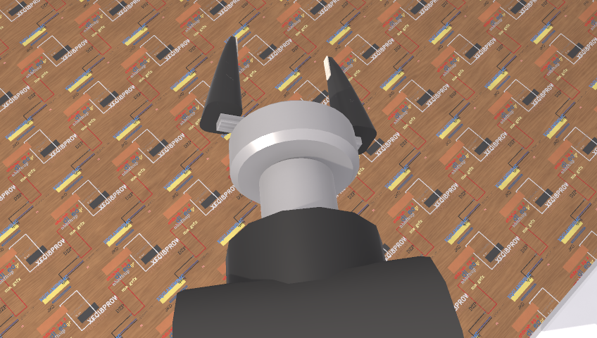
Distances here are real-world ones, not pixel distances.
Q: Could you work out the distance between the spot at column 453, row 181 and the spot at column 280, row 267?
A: It comes to 1166 millimeters.
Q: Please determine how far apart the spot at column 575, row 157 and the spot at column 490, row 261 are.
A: Straight line: 299 millimeters.
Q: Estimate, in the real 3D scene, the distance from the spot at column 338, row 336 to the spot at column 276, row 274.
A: Approximately 46 millimeters.
